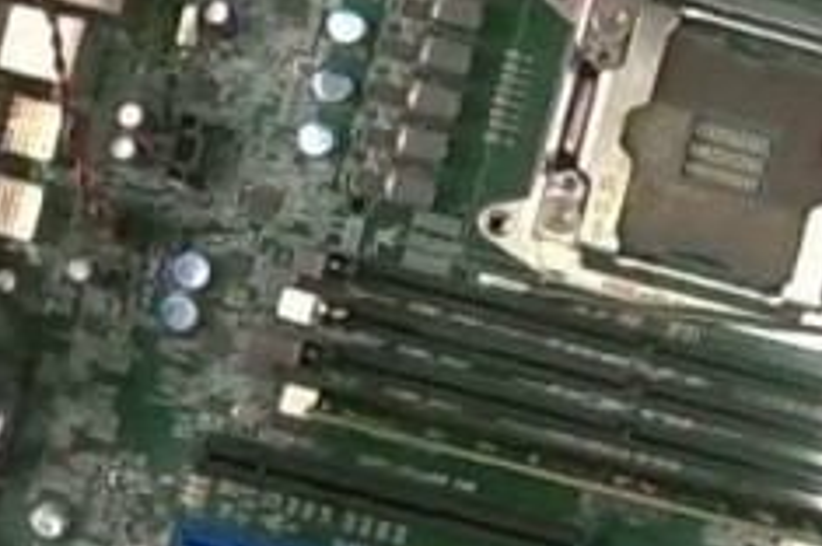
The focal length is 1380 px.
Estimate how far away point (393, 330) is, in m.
0.321
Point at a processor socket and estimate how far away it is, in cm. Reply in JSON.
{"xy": [732, 134], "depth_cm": 32.4}
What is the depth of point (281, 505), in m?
0.324
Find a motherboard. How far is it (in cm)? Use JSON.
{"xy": [599, 187], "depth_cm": 32.0}
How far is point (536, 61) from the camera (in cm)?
32.4
